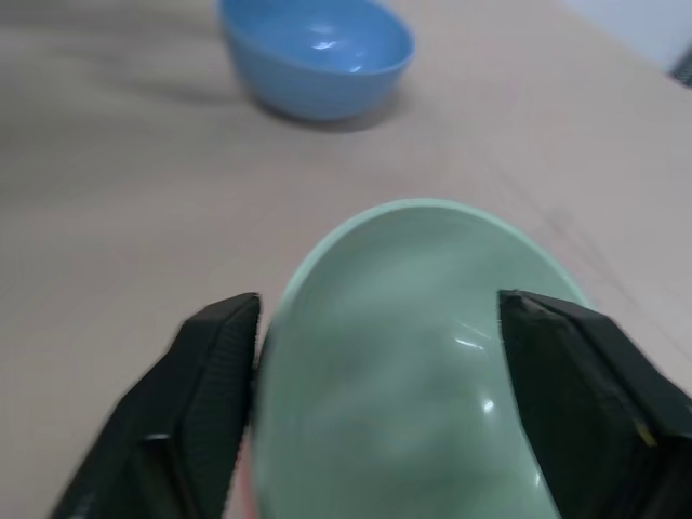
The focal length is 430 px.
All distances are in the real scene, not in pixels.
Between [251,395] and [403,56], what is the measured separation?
0.277 m

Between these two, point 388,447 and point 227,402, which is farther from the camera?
point 388,447

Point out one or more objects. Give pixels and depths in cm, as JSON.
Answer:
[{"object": "small mint-green plastic bowl", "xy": [416, 324], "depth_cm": 13.6}]

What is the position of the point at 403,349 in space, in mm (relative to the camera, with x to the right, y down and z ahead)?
(20, 29, 138)

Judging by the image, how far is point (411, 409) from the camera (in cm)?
13.5

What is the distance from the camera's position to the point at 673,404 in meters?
0.058

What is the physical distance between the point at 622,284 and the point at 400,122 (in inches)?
7.61

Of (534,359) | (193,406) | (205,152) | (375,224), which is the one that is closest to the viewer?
(193,406)

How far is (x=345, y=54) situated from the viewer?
1.066 feet

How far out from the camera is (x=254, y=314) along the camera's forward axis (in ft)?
0.292

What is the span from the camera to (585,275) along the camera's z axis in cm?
28.4

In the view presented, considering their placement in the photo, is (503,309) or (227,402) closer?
(227,402)

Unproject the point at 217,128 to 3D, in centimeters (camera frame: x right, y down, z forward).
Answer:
(-7.8, -8.3, 27.0)

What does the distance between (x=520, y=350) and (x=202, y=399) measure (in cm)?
6.4

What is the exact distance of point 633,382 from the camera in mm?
61

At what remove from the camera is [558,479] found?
0.073 metres

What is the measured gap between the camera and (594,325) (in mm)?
72
